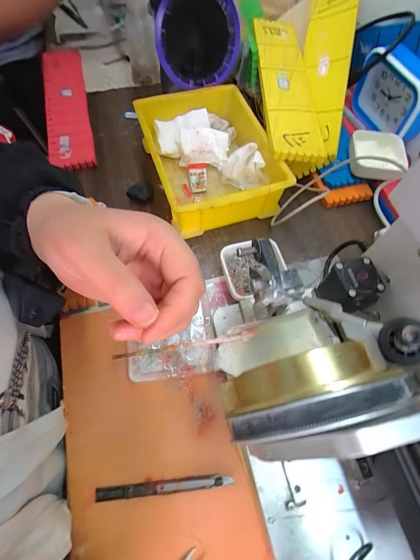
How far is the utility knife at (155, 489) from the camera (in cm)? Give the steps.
Edge pixels: (94, 496), (233, 480)
Physical size parallel to the image plane ≈ 14.2 cm
Size in the image = √((233 - 94)² + (496 - 480)²) = 140 px
Focal length ≈ 290 px
Depth = focal length · physical size / size in the image = 290 · 14.2 / 140 = 29.4 cm
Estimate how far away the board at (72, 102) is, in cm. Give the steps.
Edge pixels: (58, 50), (73, 169)
Physical size parallel to the image plane ≈ 22.8 cm
Size in the image = √((73 - 58)² + (169 - 50)²) = 120 px
Depth = focal length · physical size / size in the image = 290 · 22.8 / 120 = 55.1 cm
